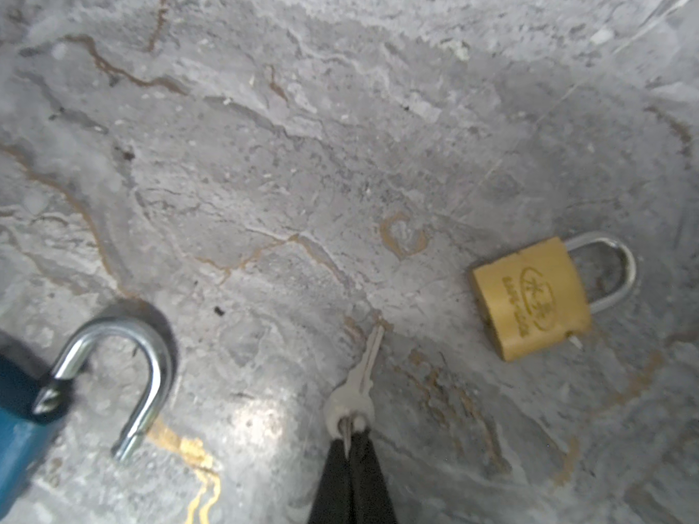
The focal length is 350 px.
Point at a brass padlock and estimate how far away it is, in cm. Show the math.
Pixel: (535, 306)
Edges: (483, 318), (634, 258)
Size in pixels = sqrt((634 - 483)^2 + (318 - 258)^2) = 162 px
Real size: about 4.4 cm
Distance from the camera = focal length * real size / size in pixels = 350 * 4.4 / 162 = 9.5 cm
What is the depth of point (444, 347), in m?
0.101
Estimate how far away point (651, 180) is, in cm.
9.8
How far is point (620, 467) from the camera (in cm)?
9.7
